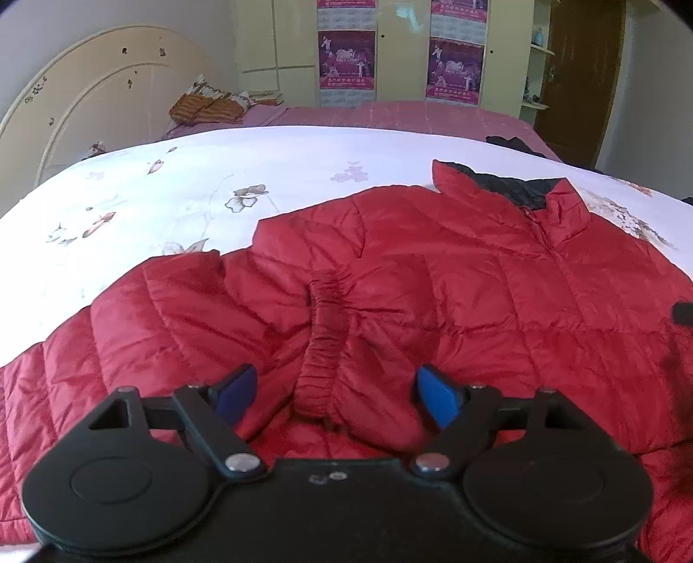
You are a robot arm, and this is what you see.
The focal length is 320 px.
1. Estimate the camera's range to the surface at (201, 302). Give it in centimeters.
16.7 centimeters.
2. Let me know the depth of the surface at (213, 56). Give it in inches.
About 55.2 inches from the camera.
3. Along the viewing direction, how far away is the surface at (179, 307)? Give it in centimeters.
I'd say 16.1 centimeters.
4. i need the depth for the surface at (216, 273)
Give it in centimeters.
The depth is 19.5 centimeters.
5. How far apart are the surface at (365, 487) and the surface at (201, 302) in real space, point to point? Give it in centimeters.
It's about 14.3 centimeters.
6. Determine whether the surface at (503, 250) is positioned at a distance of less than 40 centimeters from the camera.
yes
